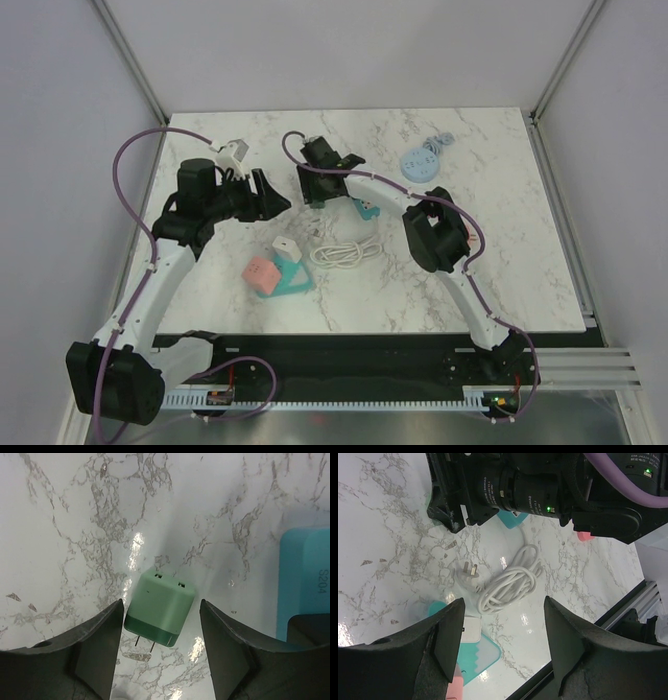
the marble worktop at column 62, row 530 camera distance	0.162 m
nearer of the spot at column 183, row 615 and the spot at column 221, row 641	The spot at column 221, row 641
the spot at column 78, row 462 depth from viewpoint	0.148 m
sensor-to-spot at column 288, row 606 distance	0.132 m
distance from the marble worktop at column 62, row 530 to the spot at column 265, row 615	0.175 m
